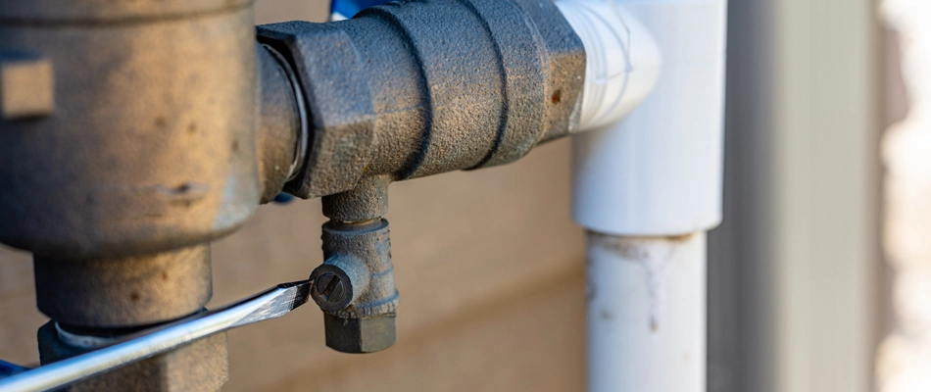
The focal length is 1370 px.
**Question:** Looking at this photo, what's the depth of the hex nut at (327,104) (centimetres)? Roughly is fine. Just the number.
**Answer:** 35

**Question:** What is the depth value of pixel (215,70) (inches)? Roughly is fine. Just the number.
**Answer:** 13

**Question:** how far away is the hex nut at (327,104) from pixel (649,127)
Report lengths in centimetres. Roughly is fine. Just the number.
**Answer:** 16

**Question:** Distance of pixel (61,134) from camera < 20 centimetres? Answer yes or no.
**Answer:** No.

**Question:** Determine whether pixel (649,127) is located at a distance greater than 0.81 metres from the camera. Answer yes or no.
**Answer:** No.

